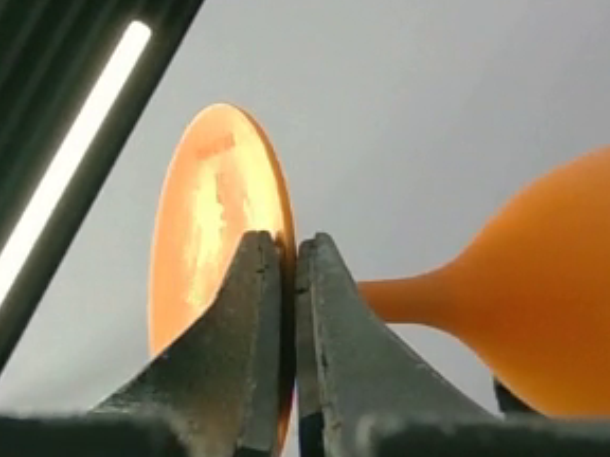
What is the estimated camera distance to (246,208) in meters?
0.165

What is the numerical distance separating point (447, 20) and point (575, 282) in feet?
2.454

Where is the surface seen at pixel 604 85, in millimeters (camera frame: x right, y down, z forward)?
(274, -131, 828)

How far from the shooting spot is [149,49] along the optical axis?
3.009 m

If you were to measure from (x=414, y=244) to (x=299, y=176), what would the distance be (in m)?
0.131

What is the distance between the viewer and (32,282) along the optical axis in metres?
3.147

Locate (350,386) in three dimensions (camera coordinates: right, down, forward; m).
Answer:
(0.004, 0.014, 0.086)

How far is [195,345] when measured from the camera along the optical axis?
0.097 m

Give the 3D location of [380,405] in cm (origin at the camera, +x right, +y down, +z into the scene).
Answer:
(0.7, 1.5, 8.2)

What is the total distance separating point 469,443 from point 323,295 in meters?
0.078

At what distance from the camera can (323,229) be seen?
897mm

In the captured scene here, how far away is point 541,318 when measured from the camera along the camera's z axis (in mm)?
159

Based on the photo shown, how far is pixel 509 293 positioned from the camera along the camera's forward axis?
15.9cm

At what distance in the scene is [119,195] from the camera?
3.143 ft

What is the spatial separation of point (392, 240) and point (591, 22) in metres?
0.275

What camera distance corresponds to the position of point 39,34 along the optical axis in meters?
2.495
